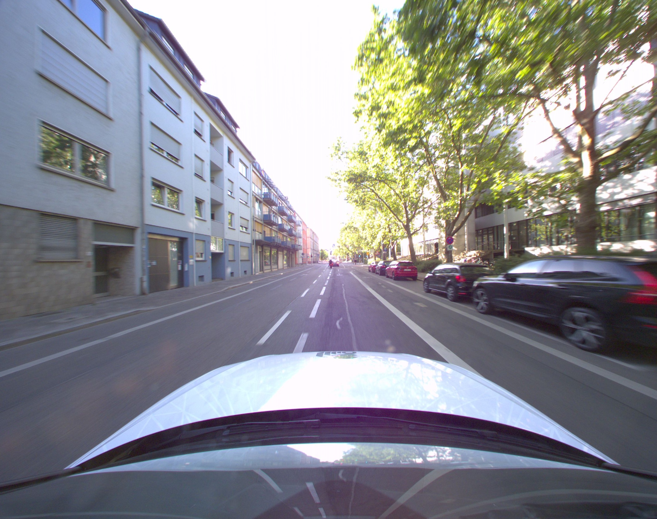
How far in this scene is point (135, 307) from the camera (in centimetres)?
887

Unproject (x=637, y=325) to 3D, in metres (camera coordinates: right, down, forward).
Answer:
(4.44, 0.97, 3.59)

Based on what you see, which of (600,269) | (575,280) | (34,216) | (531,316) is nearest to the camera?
(600,269)

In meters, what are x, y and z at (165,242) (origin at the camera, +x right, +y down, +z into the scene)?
(-9.23, -0.83, 13.57)

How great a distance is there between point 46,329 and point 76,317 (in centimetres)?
112

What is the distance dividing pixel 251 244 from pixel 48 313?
19.0 meters

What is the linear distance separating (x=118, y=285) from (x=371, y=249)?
5095 cm

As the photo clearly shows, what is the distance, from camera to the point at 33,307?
24.1ft

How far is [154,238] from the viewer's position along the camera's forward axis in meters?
12.7

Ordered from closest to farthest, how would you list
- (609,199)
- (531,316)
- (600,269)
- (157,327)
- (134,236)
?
(600,269), (531,316), (157,327), (134,236), (609,199)

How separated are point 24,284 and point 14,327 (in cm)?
192

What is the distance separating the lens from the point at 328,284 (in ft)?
49.9

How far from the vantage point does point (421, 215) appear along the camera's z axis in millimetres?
32296

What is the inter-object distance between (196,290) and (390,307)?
38.0 ft

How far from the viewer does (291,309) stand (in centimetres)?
774

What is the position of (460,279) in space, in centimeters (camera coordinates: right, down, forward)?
(459, 77, 888)

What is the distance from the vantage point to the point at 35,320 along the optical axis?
257 inches

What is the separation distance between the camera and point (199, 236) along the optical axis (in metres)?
16.5

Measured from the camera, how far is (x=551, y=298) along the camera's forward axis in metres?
4.86

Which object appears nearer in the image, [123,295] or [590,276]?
[590,276]

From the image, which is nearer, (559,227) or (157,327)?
(157,327)

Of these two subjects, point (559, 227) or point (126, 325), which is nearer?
point (126, 325)

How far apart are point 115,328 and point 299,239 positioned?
184 feet
